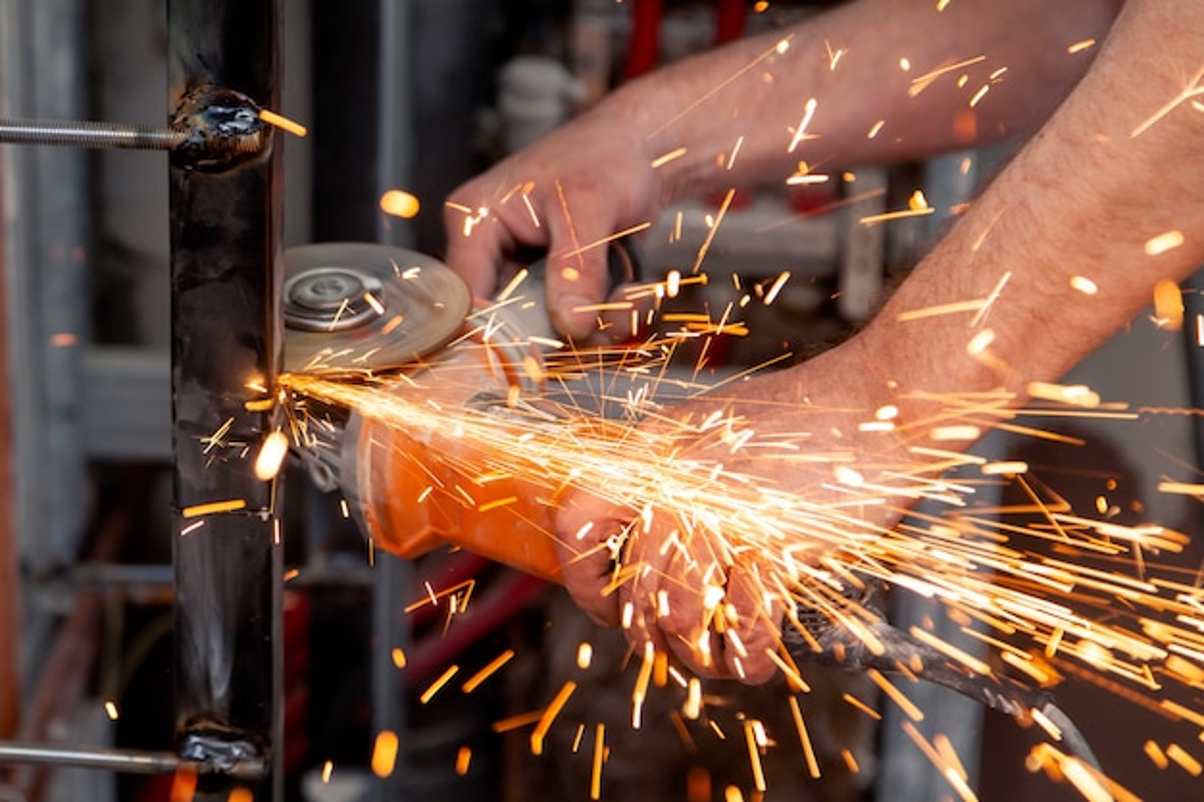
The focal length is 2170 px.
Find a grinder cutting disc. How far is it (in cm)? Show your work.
Position in the image: (366, 306)
Edge pixels: (285, 312), (472, 300)
Size in the image = sqrt((472 - 285)**2 + (312 - 300)**2) = 187 px
Physical size ~ 11.5 cm
Depth = focal length * physical size / size in the image = 2170 * 11.5 / 187 = 133.4 cm
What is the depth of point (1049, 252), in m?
1.296
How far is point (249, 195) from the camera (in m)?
1.180
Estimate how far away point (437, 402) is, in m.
1.320
